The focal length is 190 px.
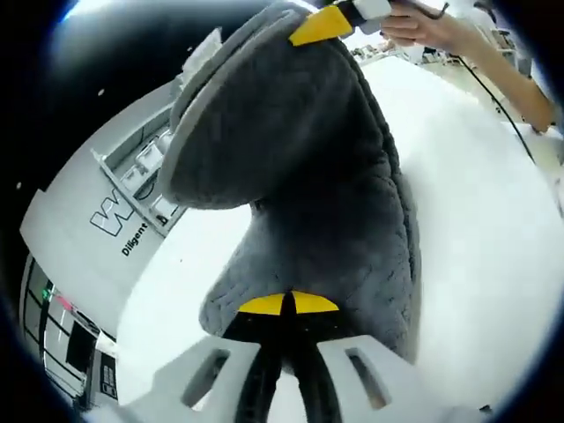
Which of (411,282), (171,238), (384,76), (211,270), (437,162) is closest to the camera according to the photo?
(411,282)

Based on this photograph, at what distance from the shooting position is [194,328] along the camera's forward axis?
0.182 metres

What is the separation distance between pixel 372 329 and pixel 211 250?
0.297 m

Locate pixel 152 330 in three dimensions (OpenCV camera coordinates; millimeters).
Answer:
(-264, 237, 242)

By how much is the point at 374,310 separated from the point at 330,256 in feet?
0.150

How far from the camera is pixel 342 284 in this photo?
0.334ft

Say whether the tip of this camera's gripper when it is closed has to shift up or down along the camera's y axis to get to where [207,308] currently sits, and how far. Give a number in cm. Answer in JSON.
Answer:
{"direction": "down", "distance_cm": 3.2}

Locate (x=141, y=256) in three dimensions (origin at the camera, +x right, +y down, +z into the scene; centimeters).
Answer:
(-196.3, 61.8, 191.8)

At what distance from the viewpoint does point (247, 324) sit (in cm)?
7.0

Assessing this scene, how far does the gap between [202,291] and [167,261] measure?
1.160 ft

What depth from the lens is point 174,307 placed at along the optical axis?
0.254 m

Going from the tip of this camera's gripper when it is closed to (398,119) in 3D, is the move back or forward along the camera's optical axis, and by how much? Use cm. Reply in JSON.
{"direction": "forward", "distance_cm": 10.4}

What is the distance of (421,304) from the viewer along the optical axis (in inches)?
2.94

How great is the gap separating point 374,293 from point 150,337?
1.314 feet

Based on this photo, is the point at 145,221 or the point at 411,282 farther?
the point at 145,221

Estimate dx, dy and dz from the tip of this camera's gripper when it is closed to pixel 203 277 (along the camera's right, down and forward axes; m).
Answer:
(-0.129, 0.055, 0.140)

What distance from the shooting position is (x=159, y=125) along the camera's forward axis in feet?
7.006

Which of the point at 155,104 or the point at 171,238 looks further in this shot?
the point at 155,104

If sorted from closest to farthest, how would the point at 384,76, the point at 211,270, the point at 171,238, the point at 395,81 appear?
the point at 211,270 < the point at 395,81 < the point at 384,76 < the point at 171,238

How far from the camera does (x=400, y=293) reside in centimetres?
8.1

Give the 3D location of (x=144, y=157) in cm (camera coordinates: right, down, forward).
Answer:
(-158.7, -60.9, 157.7)

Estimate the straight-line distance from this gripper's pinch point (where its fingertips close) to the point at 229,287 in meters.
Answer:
0.044

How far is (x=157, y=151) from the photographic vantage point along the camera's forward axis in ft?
5.537

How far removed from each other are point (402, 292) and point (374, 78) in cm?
84.7

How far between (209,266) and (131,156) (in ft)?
9.142

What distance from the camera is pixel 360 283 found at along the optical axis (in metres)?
0.096

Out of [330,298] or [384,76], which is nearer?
[330,298]
